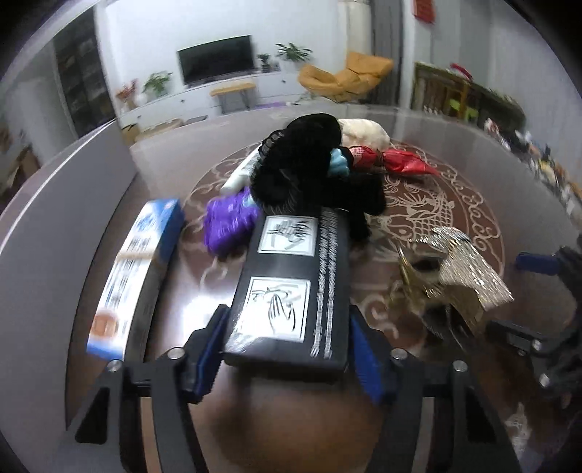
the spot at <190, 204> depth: 0.23 meters.
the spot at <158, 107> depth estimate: 1.91 meters.
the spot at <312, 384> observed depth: 0.12 meters.
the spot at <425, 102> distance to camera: 1.49 meters.
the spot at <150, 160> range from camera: 0.34 meters.
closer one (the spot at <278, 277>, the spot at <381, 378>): The spot at <381, 378>.
